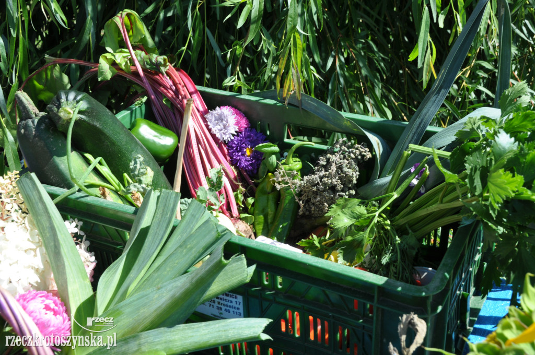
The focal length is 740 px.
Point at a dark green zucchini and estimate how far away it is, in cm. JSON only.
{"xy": [102, 134], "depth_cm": 118.4}
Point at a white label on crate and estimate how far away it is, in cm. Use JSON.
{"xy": [223, 306], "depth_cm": 102.6}
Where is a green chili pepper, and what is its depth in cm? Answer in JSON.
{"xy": [288, 198], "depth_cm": 123.0}
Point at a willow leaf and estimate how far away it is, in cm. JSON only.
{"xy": [423, 37], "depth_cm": 124.4}
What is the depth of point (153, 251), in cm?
96.3
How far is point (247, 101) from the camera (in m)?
1.327
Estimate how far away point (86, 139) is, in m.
1.192
